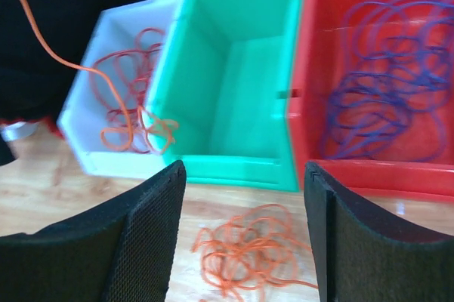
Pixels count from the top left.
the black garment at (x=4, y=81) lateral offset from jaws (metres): 0.235 left
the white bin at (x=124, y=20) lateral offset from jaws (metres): 0.146 left
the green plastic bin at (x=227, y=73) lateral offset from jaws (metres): 0.029 left
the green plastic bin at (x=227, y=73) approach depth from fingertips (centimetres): 19.4
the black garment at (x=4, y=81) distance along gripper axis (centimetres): 14.8
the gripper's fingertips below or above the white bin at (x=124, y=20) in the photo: below
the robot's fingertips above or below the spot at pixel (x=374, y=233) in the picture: above
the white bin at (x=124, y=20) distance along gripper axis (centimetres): 24.6
